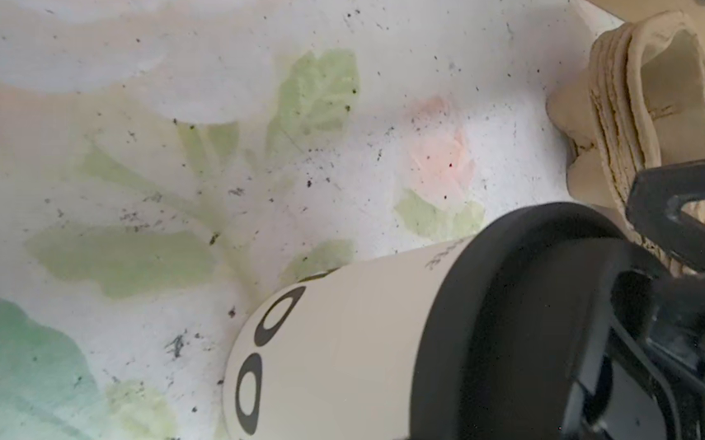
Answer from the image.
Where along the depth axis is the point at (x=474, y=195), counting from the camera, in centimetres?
26.4cm
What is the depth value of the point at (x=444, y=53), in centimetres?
25.6cm
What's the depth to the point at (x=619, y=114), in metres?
0.246m
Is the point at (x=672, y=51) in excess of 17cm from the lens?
yes
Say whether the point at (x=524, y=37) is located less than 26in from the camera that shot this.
yes
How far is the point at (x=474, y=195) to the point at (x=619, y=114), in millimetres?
81mm
